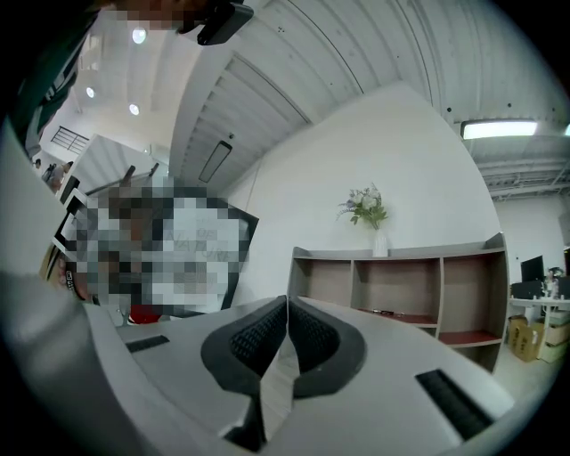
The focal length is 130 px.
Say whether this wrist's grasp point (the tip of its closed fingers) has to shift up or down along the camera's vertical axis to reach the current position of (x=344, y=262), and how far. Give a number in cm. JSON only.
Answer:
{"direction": "down", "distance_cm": 11.7}

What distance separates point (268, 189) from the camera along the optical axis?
1466mm

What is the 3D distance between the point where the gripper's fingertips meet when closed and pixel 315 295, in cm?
69.5

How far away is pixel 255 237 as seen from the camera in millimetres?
1318

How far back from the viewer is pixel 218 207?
0.721 feet

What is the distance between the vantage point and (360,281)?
55.5 cm

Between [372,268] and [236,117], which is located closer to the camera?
[372,268]

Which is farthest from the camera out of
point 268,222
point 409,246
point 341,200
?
point 268,222

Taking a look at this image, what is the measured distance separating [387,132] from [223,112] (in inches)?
75.89

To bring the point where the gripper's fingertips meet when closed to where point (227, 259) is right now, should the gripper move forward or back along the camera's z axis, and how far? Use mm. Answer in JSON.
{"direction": "forward", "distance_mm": 124}

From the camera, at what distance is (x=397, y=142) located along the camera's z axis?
614 millimetres

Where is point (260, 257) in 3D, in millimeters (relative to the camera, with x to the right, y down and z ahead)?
(-245, 250, 1156)

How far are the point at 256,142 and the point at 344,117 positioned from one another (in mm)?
1327

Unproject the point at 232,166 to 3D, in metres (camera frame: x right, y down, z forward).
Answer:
(-1.070, -1.227, 2.350)

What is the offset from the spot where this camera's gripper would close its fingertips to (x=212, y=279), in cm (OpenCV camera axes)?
(-12.9, 3.6, 10.8)

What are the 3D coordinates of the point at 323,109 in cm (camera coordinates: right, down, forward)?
(41.4, -141.0, 123.5)

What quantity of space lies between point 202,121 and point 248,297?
2.391 meters

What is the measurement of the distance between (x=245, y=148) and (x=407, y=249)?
7.822 ft

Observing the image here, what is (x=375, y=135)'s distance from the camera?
2.431 feet

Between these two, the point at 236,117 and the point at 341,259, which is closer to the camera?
the point at 341,259

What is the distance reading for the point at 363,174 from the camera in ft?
2.410

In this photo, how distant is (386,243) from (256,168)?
1.996 meters

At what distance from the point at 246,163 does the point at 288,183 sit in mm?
1497

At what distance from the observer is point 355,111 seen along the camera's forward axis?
941 mm

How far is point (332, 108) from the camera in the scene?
1195 millimetres

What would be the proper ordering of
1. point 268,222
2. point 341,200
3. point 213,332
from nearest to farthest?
point 213,332, point 341,200, point 268,222

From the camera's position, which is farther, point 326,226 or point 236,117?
point 236,117
